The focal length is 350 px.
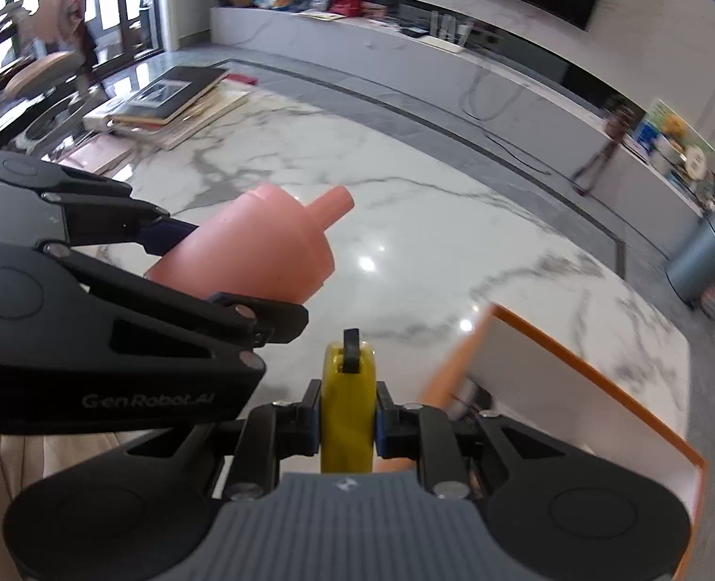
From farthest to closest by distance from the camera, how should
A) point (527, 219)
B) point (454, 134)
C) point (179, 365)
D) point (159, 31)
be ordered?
point (159, 31)
point (454, 134)
point (527, 219)
point (179, 365)

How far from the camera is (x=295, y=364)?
31.2 cm

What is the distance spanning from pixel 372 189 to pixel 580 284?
0.32 meters

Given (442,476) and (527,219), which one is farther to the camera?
(527,219)

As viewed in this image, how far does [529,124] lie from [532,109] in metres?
0.08

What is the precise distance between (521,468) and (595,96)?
189.4cm

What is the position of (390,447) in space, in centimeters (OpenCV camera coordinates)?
(1.0, 4.4, 9.2)

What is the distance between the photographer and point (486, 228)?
0.45m

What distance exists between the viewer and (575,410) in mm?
250

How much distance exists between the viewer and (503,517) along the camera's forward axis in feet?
0.15

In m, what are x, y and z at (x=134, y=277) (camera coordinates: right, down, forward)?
(-0.059, -0.004, 0.081)

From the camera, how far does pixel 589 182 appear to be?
1.30 meters

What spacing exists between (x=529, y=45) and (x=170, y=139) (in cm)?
166.4

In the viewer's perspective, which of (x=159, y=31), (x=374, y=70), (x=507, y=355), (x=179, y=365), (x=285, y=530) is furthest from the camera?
(x=159, y=31)

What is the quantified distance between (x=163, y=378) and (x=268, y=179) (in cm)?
43.5

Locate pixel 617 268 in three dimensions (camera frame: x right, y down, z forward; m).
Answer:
(1.000, -0.096, 1.089)

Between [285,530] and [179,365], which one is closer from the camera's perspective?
[285,530]

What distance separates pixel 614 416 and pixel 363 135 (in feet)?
1.72

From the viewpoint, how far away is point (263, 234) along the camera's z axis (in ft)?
0.42

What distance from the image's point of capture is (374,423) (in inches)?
4.24

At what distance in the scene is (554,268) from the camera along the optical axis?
43.4cm

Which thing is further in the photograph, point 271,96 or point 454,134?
point 454,134

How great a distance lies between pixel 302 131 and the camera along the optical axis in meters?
0.53
